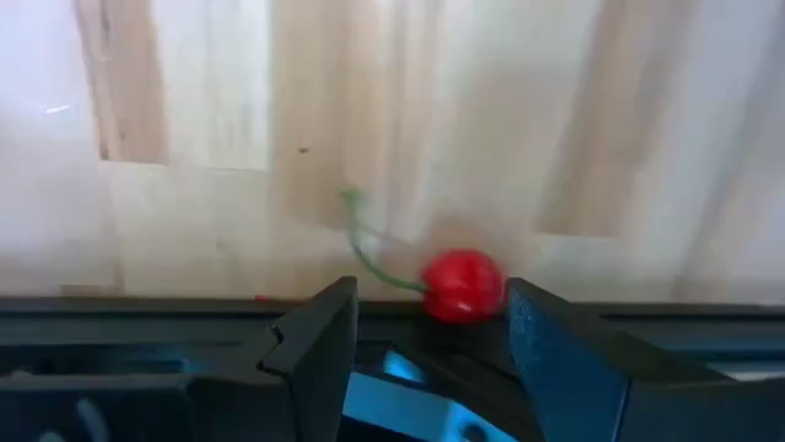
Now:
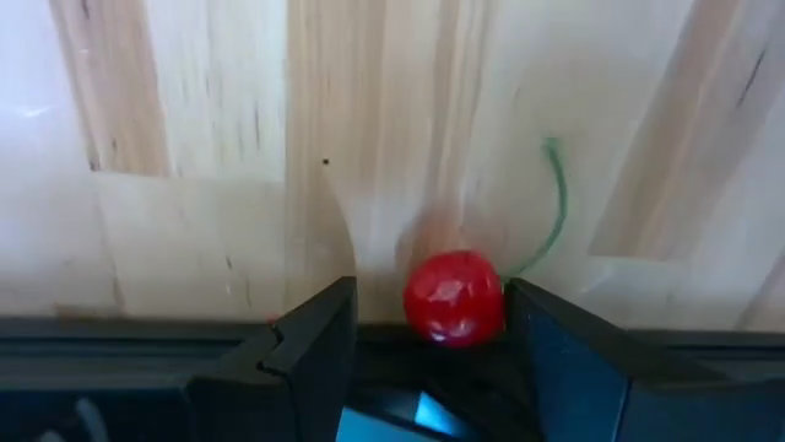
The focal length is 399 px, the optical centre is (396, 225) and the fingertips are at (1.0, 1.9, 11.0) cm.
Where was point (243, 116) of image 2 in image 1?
[233, 110]
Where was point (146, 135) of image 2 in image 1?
[151, 128]
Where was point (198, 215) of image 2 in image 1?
[193, 201]
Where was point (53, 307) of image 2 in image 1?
[59, 287]
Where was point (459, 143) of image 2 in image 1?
[417, 134]
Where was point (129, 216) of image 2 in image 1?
[133, 202]
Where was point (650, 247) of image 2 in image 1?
[586, 226]
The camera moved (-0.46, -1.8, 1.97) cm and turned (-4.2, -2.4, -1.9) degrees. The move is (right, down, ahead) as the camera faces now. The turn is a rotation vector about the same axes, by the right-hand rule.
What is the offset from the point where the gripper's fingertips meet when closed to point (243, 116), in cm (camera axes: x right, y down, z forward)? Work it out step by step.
Same point in image 1: (233, 110)
Lens distortion: small
With the camera's turn undone = (233, 110) rotated by (4.2, 2.4, 1.9) degrees = (253, 75)
Parallax in y = 75 - 116 = -41 px
Pixels from centre = 75 - 225 = -150 px
Depth = (focal length * move down - pixels from centre * move ahead) / parallax = (399 * (-1.8) - (-150) * 1.97) / (-41) = (-718.2 - (-295.5)) / (-41) = -422.7 / (-41) = 10.3 cm
Right of the camera = (x - centre x) * depth / focal length = (243 - 396) * 10.3 / 399 = -3.9 cm
Down from the camera = (y - centre y) * depth / focal length = (116 - 225) * 10.3 / 399 = -2.8 cm
From the fingertips = (right, down, depth) - fingertips = (-3.9, -2.8, 10.3) - (1.0, 1.9, 11.0) = (-4.9, -4.7, -0.7) cm
Between the fingers? no
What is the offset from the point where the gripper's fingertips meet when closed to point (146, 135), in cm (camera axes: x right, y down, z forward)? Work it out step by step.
Same point in image 1: (151, 128)
Lens distortion: small
With the camera's turn undone = (151, 128) rotated by (4.2, 2.4, 1.9) degrees = (172, 91)
Parallax in y = 91 - 135 = -44 px
Pixels from centre = 91 - 225 = -134 px
Depth = (focal length * move down - pixels from centre * move ahead) / parallax = (399 * (-1.8) - (-134) * 1.97) / (-44) = (-718.2 - (-263.98)) / (-44) = -454.22 / (-44) = 10.3 cm
Right of the camera = (x - centre x) * depth / focal length = (146 - 396) * 10.3 / 399 = -6.5 cm
Down from the camera = (y - centre y) * depth / focal length = (135 - 225) * 10.3 / 399 = -2.3 cm
From the fingertips = (right, down, depth) - fingertips = (-6.5, -2.3, 10.3) - (1.0, 1.9, 11.0) = (-7.5, -4.2, -0.7) cm
Between the fingers? no
